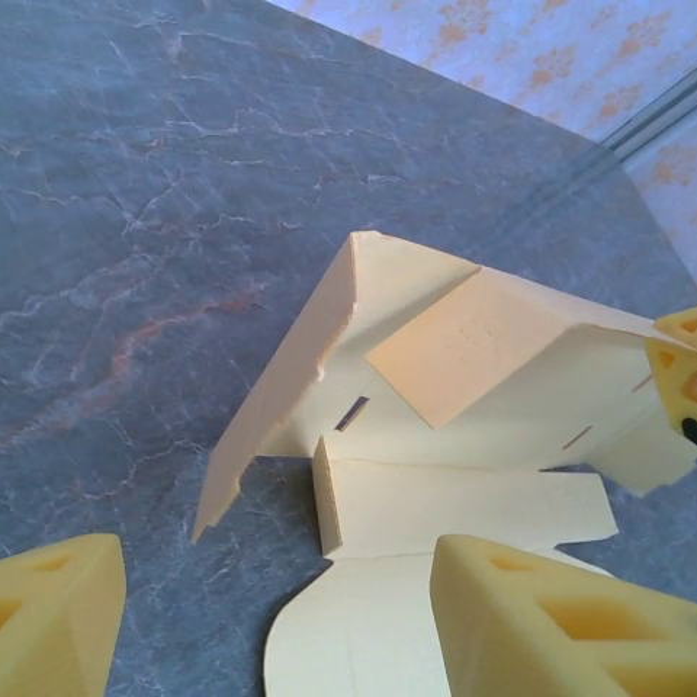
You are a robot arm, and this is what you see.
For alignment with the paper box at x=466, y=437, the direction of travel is right.
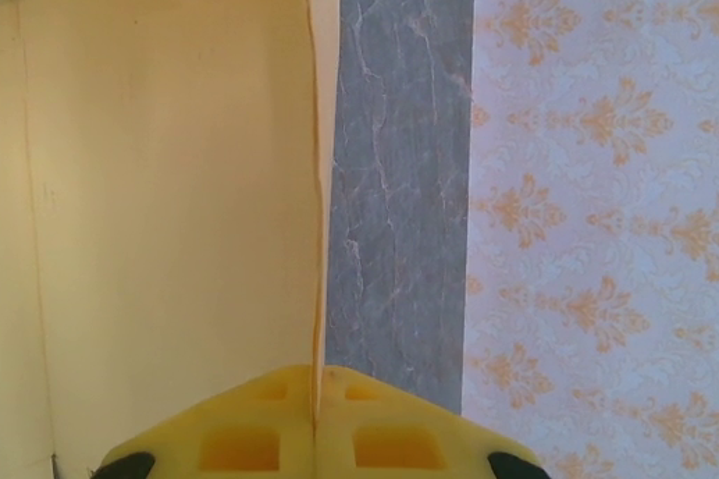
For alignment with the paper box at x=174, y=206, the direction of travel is left.
